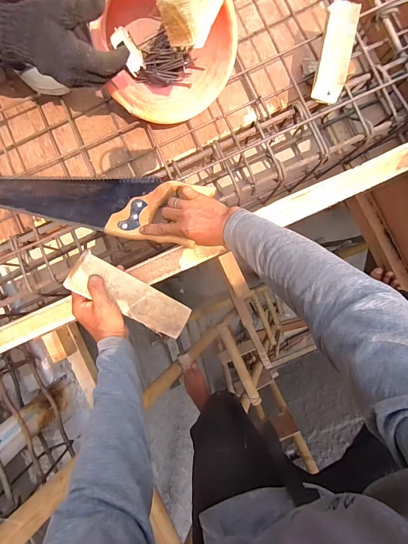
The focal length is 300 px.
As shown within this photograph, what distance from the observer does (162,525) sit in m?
0.796

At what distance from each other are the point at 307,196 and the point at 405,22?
1.743 ft

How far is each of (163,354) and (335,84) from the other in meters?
1.814

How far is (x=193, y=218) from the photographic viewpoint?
19.10 inches

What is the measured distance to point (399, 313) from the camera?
27.6cm

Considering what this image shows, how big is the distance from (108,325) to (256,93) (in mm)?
572

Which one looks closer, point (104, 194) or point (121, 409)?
point (121, 409)

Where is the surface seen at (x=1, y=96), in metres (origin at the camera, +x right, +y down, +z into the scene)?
(-0.487, -0.422, 0.676)

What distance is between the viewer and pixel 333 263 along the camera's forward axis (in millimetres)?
338

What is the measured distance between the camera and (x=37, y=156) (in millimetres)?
677

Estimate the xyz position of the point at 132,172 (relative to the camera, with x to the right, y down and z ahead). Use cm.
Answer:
(-16.8, -23.1, 67.9)

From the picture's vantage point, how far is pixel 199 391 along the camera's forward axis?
1229 mm

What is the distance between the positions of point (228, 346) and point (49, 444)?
1041mm

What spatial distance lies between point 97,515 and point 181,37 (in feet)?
1.744

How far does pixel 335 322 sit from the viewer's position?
0.976ft

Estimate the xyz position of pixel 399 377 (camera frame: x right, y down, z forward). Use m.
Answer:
(0.142, 0.077, 0.234)

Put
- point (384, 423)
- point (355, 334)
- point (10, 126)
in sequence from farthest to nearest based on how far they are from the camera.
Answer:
point (10, 126) → point (355, 334) → point (384, 423)

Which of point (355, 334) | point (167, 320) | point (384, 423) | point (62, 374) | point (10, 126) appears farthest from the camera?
point (62, 374)

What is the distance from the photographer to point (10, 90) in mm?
666

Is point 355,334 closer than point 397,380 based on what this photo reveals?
No

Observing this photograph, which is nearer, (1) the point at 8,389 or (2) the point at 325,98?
(2) the point at 325,98

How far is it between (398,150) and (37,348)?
991 mm

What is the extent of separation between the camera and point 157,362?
1975mm
